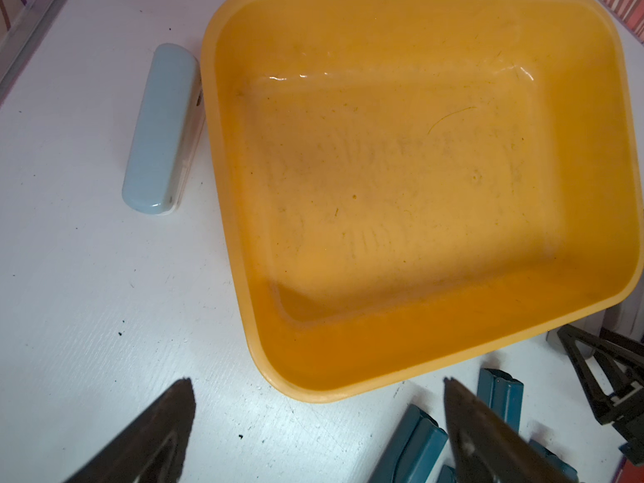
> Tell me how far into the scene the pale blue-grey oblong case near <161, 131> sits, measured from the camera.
177 millimeters
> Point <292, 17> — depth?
190 millimeters
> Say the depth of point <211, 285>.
226 millimeters
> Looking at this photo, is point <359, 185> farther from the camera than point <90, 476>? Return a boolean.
true
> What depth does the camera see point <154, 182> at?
180 millimeters
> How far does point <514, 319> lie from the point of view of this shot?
237 millimeters
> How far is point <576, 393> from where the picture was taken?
330 millimeters
